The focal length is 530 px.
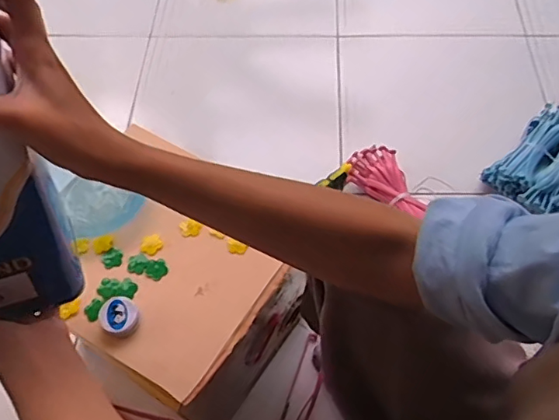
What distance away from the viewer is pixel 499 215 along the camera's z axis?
0.308 m

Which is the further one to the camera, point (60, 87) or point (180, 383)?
point (180, 383)

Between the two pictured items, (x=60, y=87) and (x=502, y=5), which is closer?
(x=60, y=87)

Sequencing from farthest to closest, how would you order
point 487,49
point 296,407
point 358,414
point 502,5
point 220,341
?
point 502,5
point 487,49
point 296,407
point 220,341
point 358,414

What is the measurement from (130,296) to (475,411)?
354mm

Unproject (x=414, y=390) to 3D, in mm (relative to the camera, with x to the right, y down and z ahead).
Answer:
(112, 150, 432)

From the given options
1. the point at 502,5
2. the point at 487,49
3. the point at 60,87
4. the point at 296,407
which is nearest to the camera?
the point at 60,87

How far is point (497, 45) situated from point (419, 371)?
855 millimetres

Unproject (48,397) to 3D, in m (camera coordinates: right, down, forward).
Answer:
(-0.149, 0.121, 0.351)

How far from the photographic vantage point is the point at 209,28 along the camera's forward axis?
1175 millimetres

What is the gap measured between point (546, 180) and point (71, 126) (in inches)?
29.18

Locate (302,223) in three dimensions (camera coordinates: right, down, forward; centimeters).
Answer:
(1.6, 0.9, 36.0)

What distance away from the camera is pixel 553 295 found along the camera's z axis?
0.889ft

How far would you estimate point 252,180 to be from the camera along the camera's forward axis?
36.8 centimetres

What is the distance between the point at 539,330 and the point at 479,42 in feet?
2.989

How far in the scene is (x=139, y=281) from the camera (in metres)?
0.573

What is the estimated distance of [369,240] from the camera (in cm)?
35.7

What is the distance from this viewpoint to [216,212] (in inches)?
14.40

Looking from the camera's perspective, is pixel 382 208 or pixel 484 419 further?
pixel 484 419

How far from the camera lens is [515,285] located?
28.4cm

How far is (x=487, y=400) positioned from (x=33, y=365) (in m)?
0.340

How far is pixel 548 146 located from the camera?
0.856 metres

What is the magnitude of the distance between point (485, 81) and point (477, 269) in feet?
3.152
